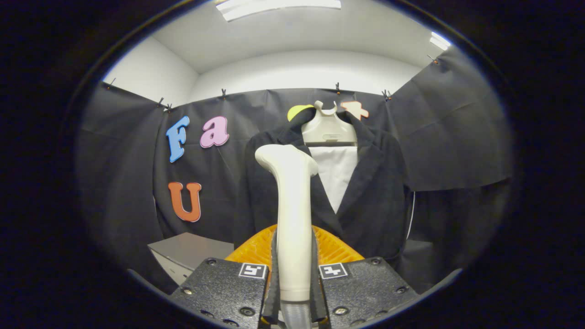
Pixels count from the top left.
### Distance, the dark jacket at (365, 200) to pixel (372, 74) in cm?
131.9

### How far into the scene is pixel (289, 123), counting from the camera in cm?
33.3

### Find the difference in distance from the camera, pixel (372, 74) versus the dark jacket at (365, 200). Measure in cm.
64.4

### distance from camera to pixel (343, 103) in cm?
84.4

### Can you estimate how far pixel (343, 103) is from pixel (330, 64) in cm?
58.5

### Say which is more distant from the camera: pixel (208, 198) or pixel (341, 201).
pixel (208, 198)

